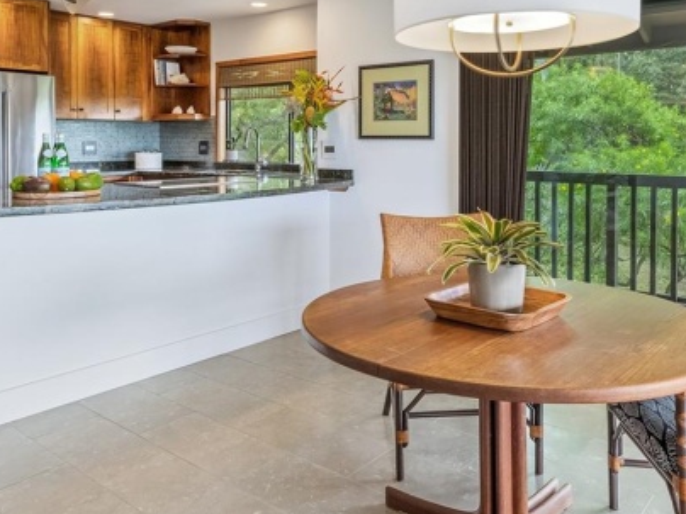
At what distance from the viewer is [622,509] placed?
7.37 ft

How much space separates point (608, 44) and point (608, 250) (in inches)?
44.3

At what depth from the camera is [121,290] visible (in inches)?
134

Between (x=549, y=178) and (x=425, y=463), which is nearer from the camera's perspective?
(x=425, y=463)

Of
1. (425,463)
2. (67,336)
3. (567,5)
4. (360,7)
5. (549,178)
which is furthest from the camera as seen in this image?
(360,7)

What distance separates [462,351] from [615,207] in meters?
2.42

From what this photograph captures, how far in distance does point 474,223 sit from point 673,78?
2059mm

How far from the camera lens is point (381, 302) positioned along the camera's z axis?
211 cm

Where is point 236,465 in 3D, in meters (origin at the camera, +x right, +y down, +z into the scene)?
(-0.41, 0.80, 2.56)

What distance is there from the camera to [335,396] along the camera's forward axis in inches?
131

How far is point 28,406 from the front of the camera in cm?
306

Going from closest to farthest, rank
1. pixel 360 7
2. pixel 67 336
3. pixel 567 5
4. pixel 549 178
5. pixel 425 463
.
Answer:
pixel 567 5
pixel 425 463
pixel 67 336
pixel 549 178
pixel 360 7

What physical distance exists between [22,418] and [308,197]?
2286 mm

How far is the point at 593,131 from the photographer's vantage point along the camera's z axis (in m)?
3.65

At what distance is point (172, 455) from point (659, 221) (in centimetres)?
266

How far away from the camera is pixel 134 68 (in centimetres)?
651

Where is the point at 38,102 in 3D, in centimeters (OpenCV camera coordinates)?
(-248, -126, 537)

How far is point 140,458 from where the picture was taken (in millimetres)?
2620

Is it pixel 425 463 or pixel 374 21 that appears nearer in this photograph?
pixel 425 463

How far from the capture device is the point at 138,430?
290cm

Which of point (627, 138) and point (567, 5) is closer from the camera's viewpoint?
point (567, 5)

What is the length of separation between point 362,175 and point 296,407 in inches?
79.5

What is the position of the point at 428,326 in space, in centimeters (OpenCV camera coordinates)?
(23, 19, 183)
